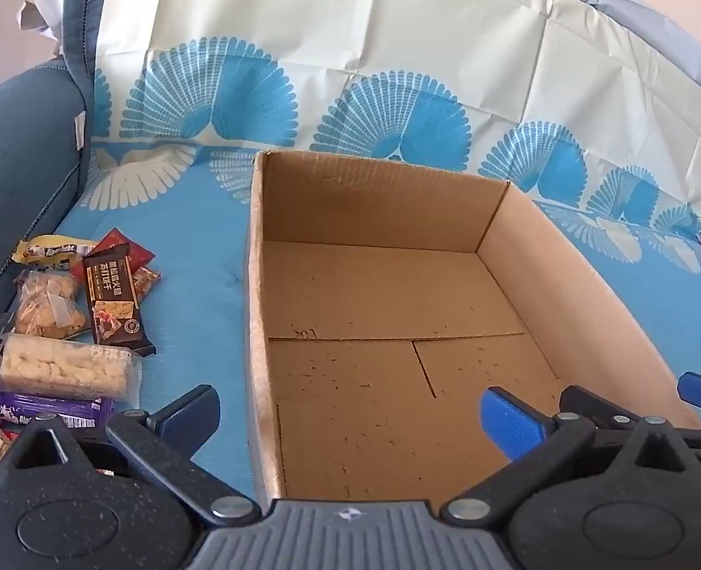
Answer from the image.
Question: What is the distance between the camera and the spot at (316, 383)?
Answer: 0.299 m.

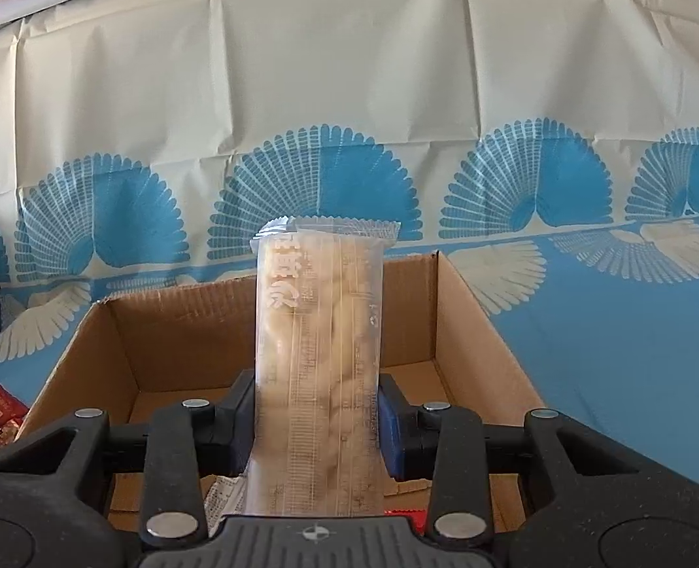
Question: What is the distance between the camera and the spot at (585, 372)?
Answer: 0.415 m.

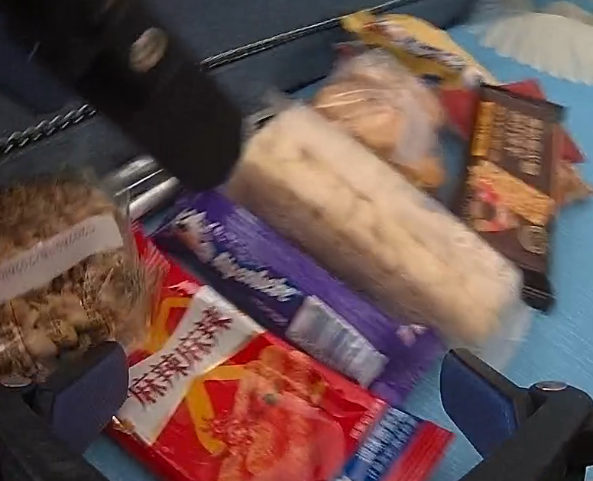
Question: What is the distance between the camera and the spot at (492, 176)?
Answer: 0.238 m.

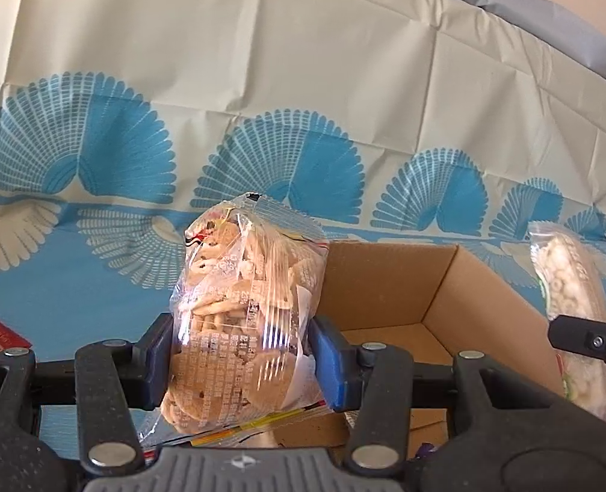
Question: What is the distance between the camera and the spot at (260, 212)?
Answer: 0.152 m.

